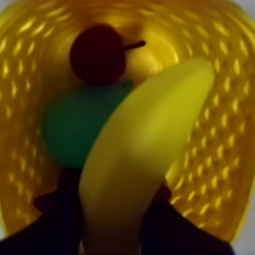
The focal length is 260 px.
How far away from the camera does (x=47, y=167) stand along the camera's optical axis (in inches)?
7.69

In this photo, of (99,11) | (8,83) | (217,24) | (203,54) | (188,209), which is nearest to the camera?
(8,83)

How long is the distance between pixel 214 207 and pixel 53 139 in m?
0.150

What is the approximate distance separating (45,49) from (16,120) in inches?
2.47

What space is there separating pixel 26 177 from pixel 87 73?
88mm

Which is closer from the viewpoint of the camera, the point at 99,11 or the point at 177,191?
the point at 99,11

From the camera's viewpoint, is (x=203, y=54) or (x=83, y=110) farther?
(x=203, y=54)

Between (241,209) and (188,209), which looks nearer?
(241,209)

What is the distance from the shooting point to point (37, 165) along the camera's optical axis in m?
0.185

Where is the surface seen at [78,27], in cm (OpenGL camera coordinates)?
(-4.0, 8.2, -20.3)

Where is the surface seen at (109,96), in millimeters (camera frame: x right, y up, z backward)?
(-13, 22, -191)

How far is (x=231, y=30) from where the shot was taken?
0.530 ft

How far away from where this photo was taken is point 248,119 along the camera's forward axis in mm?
178

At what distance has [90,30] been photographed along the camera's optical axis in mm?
190

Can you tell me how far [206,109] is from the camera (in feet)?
0.735

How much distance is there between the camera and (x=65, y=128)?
18.1 cm

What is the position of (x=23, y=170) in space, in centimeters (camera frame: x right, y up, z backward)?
(-7.0, -2.9, -16.7)

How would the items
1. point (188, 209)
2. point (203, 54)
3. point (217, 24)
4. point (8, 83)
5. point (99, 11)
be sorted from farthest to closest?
point (188, 209)
point (203, 54)
point (99, 11)
point (217, 24)
point (8, 83)

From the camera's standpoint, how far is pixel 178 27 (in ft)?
0.678

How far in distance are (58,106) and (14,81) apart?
0.044 meters

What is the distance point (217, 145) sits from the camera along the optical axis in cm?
21.6

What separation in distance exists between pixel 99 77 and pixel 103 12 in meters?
0.053

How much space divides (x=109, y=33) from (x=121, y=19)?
3.0 centimetres
